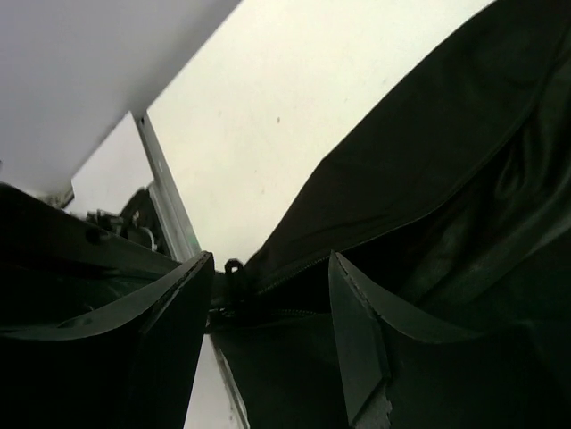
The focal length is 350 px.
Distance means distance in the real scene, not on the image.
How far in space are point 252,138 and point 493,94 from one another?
1.032 feet

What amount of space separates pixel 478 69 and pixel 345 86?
0.550 ft

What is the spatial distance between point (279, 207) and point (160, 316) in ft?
1.251

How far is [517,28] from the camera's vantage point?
311mm

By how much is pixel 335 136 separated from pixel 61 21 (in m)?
0.471

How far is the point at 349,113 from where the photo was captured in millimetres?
436

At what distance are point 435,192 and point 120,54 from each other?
1.959ft

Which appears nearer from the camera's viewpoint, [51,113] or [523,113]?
[523,113]

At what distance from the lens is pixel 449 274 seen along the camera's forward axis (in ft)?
0.987

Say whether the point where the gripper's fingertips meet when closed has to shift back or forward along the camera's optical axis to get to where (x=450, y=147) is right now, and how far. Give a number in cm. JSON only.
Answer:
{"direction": "forward", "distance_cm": 14.9}

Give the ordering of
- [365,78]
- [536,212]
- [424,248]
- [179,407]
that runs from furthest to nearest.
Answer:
1. [365,78]
2. [424,248]
3. [536,212]
4. [179,407]

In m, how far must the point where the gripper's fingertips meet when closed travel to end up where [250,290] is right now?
0.042

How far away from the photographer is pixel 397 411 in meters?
0.068

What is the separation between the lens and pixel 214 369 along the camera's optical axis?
0.468 m

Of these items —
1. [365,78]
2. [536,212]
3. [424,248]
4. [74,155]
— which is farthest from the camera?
[74,155]

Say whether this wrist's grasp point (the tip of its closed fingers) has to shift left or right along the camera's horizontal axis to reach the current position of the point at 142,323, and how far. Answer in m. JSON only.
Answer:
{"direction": "left", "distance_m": 0.026}

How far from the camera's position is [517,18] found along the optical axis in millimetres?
315

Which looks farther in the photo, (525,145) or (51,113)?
(51,113)

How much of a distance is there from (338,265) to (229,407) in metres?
0.397

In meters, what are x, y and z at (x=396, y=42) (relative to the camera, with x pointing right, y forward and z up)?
(0.134, 0.419, 0.214)

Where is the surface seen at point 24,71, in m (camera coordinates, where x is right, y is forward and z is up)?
(-0.432, 0.572, 0.244)

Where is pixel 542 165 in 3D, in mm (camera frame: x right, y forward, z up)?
(211, 284, 44)

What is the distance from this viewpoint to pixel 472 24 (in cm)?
34.2

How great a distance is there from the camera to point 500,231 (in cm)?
28.5

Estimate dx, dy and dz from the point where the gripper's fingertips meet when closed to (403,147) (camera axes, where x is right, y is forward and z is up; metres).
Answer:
(0.113, 0.165, 0.081)

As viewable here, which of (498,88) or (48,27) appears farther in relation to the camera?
(48,27)

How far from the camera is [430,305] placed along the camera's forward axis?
0.304m
